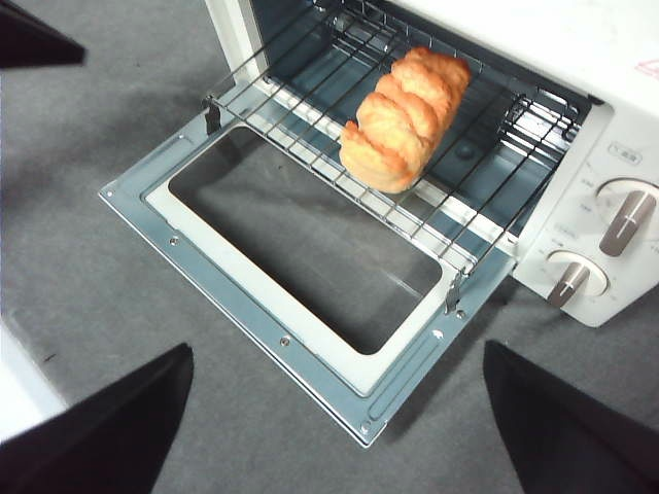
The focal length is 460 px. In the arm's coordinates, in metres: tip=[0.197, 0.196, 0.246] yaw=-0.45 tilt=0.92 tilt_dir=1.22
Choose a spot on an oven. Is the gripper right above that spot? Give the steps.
Oven: pixel (353, 282)
Spot straight below the gripper: (377, 462)
Gap right in the image ≈ -0.015 m
Gap up in the image ≈ 0.134 m
Image right, in the arm's axes = (cos(yaw), sin(yaw)) = (cos(-0.45), sin(-0.45)) = (0.900, -0.435)
Image up, in the arm's axes = (-sin(yaw), cos(yaw)) = (0.435, 0.900)
Move = gap right * image right + gap up * image up = -0.015 * (0.900, -0.435) + 0.134 * (0.435, 0.900) = (0.045, 0.127) m
New position = tip + move = (0.197, 0.196) + (0.045, 0.127) = (0.242, 0.323) m
Length of the move = sqrt(0.045^2 + 0.127^2) = 0.135 m
Lined up (within 0.02 m)? 0.135 >= 0.02, so no
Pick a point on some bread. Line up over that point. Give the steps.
Bread: pixel (406, 115)
Spot straight below the gripper: (377, 462)
Gap right in the image ≈ 0.031 m
Gap up in the image ≈ 0.195 m
Image right, in the arm's axes = (cos(yaw), sin(yaw)) = (cos(-0.45), sin(-0.45)) = (0.900, -0.435)
Image up, in the arm's axes = (-sin(yaw), cos(yaw)) = (0.435, 0.900)
Move = gap right * image right + gap up * image up = 0.031 * (0.900, -0.435) + 0.195 * (0.435, 0.900) = (0.113, 0.162) m
New position = tip + move = (0.197, 0.196) + (0.113, 0.162) = (0.310, 0.358) m
Length of the move = sqrt(0.113^2 + 0.162^2) = 0.198 m
Lined up before the move (within 0.02 m)? 0.198 >= 0.02, so no
